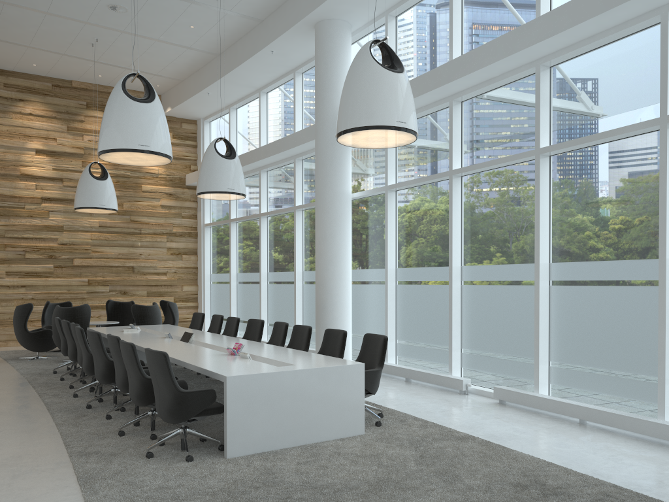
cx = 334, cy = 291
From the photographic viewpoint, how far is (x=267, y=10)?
1094cm

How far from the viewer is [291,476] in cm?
464

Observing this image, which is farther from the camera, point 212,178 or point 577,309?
point 212,178

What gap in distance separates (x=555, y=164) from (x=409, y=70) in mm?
3555

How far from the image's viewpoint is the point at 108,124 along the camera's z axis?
681 cm

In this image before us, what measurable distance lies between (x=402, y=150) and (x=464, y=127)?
1.49 meters

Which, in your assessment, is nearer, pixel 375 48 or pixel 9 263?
pixel 375 48

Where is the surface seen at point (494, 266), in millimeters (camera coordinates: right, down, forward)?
(2201, -342, 7984)

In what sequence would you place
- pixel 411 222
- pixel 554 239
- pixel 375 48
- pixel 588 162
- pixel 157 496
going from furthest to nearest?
pixel 375 48
pixel 411 222
pixel 554 239
pixel 588 162
pixel 157 496

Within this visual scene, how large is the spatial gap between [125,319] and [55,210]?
3.44 m

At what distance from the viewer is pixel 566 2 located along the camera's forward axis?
20.6 feet

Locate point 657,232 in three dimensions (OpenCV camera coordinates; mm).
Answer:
(3324, -605, 5961)

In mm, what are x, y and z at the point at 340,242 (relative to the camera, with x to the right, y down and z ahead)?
(98, -860, 10182)

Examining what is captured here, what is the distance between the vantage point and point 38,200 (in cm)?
1436

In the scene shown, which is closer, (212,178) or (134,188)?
(212,178)

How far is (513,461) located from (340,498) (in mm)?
1742

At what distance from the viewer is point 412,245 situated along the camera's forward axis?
375 inches

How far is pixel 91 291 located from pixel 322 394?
37.1ft

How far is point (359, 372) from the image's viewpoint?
5.88 metres

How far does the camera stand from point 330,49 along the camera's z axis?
1011cm

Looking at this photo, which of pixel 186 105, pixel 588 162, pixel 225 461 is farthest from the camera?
pixel 186 105

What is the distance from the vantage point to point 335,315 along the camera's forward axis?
1018 cm

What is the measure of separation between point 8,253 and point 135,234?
3044mm
